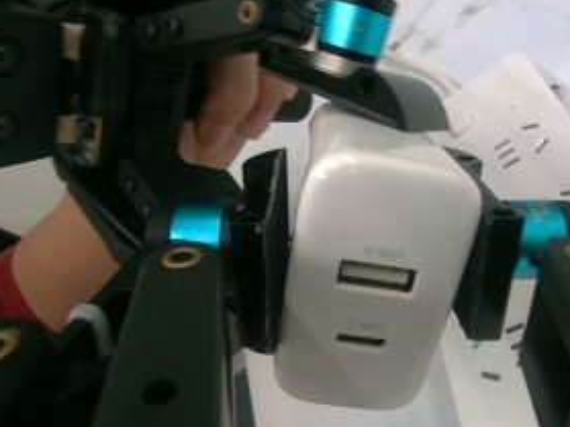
Which one is more distant from the lens: the USB ports near [376, 276] or pixel [70, 19]?
Pixel [70, 19].

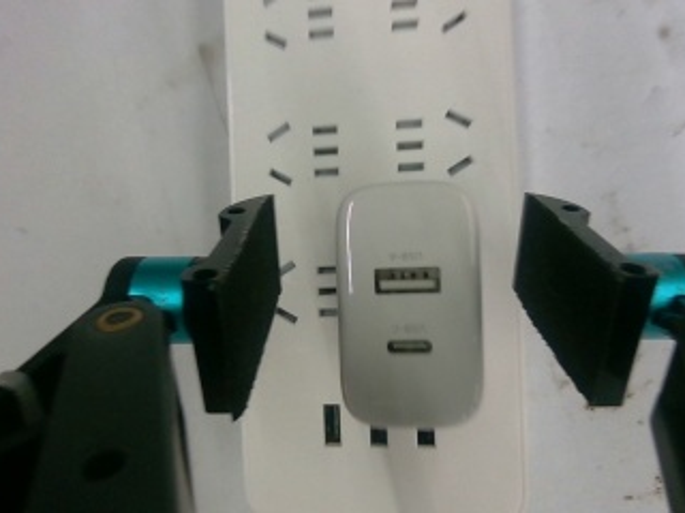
Which one is more distant from the lens: the white charger near [407, 302] or pixel [227, 193]?
Pixel [227, 193].

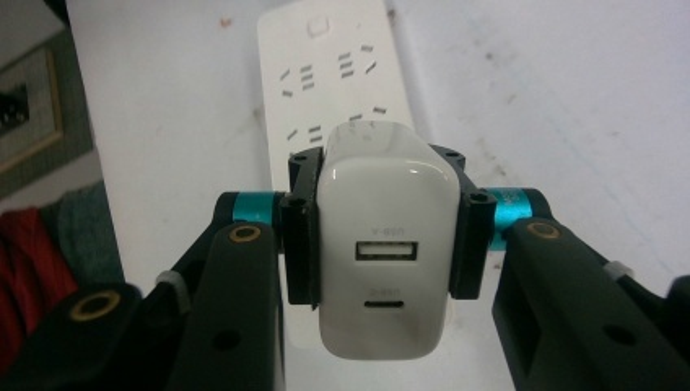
Which one is more distant from the lens: pixel [536, 137] or the white USB charger near [384, 245]?
Pixel [536, 137].

